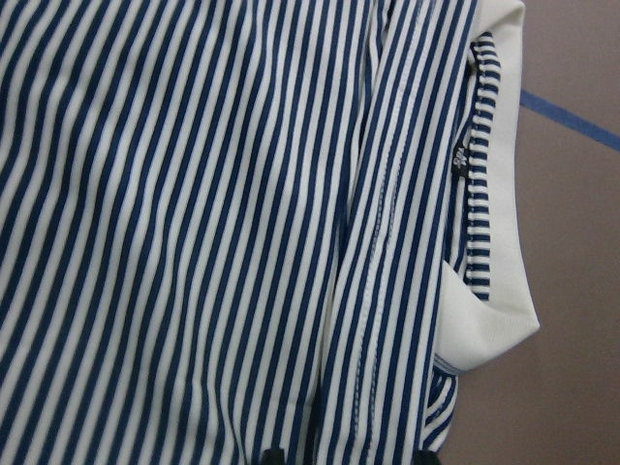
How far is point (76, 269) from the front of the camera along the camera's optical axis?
14.8 cm

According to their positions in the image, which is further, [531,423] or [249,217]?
[531,423]

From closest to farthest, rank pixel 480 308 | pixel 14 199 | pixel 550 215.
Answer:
pixel 14 199 < pixel 480 308 < pixel 550 215

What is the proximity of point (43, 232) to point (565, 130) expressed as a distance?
0.255 m

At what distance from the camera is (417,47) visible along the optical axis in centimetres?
20.7

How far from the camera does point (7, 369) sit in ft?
0.449

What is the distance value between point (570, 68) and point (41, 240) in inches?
11.08

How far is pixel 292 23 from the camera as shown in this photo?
0.197 meters

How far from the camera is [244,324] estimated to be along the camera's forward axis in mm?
165

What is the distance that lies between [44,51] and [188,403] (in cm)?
13.2

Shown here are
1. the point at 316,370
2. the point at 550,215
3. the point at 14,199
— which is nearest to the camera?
the point at 14,199

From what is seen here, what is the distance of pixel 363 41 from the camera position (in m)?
0.206

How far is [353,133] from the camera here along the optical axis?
0.622 ft

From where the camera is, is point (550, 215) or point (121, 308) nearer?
point (121, 308)

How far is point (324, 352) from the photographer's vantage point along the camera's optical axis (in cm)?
16.9

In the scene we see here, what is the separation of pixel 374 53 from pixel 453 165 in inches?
2.45

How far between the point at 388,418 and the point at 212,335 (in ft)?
0.237

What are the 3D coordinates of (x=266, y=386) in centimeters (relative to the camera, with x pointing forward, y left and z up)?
(16.4, 1.6, -5.7)

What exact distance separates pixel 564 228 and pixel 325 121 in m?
0.139

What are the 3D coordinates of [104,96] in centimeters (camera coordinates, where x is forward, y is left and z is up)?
(16.2, 7.5, 4.9)

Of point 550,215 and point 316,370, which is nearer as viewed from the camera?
point 316,370

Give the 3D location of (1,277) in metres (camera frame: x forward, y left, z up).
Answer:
(0.141, 0.098, -0.015)

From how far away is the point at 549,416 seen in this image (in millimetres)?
205
